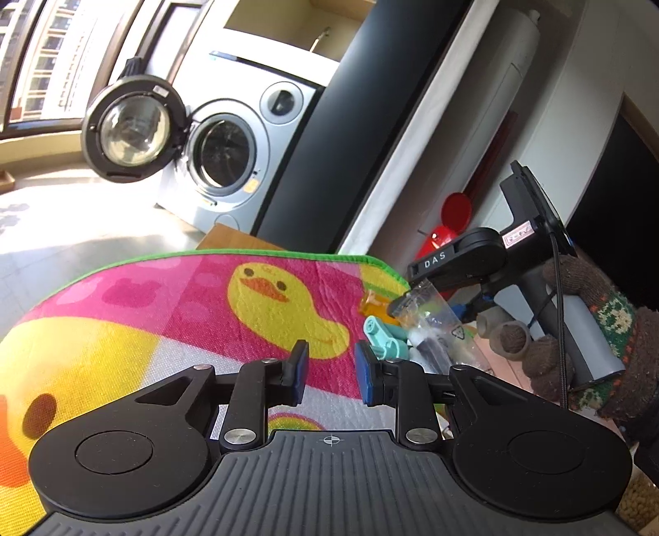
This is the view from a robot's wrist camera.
The spot at <534, 118> closer than the spot at <221, 441>?
no

How far is the spot at <254, 202> from me, looking through this camera? (in mm) A rough figure will do. Use a full sentence.
The depth of the spot at <254, 202> is 1273 mm.

Quick one: depth of the spot at <468, 476>? (in mm) A rough figure will do. Use a full sentence.
The distance between the lens and the spot at <468, 476> is 44 mm.

Looking at this photo, what's the depth of the spot at <83, 197>? (in mm) A rough figure will do. Use a full sentence.
Measured from the camera, the spot at <83, 197> is 1125 mm away.

What distance is the spot at <517, 394> from the camera at? (in mm) A rough figure will do. Use a full sentence.
The photo places the spot at <517, 394> at a depth of 70 mm.

Could you estimate how far the spot at <127, 57> is from the camera? (in mm) A rough figure will do. Use a full sentence.
The spot at <127, 57> is at a depth of 1168 mm.

